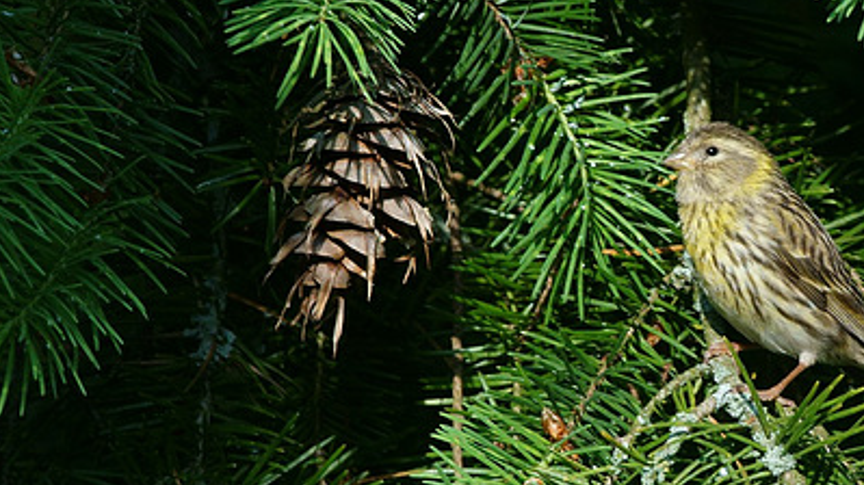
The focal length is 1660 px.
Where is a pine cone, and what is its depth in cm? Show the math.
Pixel: (360, 193)
Edge pixels: (306, 328), (406, 72)
Span in pixels = sqrt((406 - 306)**2 + (328 - 72)**2) = 275 px
Physical span ~ 7.2 cm
Distance from the camera = focal length * physical span / span in pixels = 1660 * 7.2 / 275 = 43.5 cm
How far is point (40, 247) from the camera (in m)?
0.409
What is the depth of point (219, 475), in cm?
46.2
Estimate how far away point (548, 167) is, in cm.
46.7
